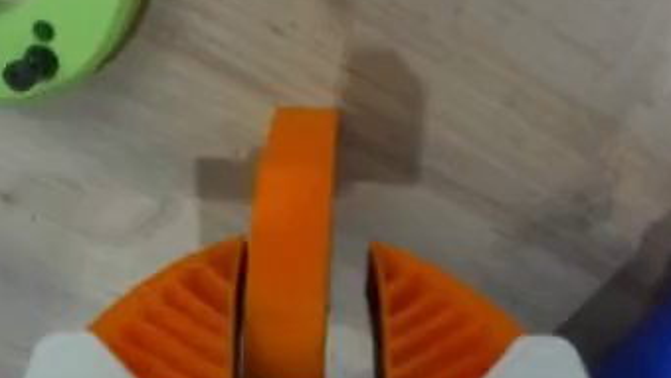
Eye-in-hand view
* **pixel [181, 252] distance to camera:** 25.1 cm
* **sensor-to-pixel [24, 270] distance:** 25.6 cm
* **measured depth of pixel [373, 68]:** 22.3 cm
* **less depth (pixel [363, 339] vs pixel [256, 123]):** pixel [256, 123]
